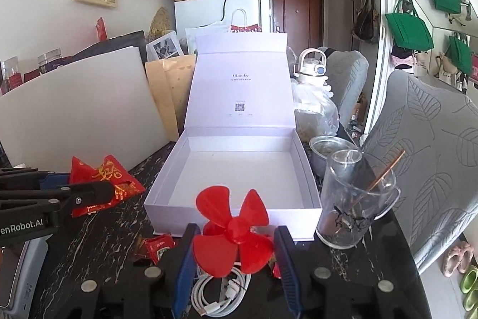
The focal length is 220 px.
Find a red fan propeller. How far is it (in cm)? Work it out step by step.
Position in the image: (226, 233)
Opposite edges: (225, 186), (234, 261)
Size in the image = √((234 - 225)² + (261 - 186)²) = 76 px
Physical size ≈ 3.9 cm
Distance = focal length · physical size / size in the image = 220 · 3.9 / 76 = 11.3 cm
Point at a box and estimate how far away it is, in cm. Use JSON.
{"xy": [238, 141], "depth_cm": 44.6}
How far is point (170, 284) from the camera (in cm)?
7.0
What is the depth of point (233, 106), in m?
0.44
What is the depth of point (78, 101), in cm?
30.1
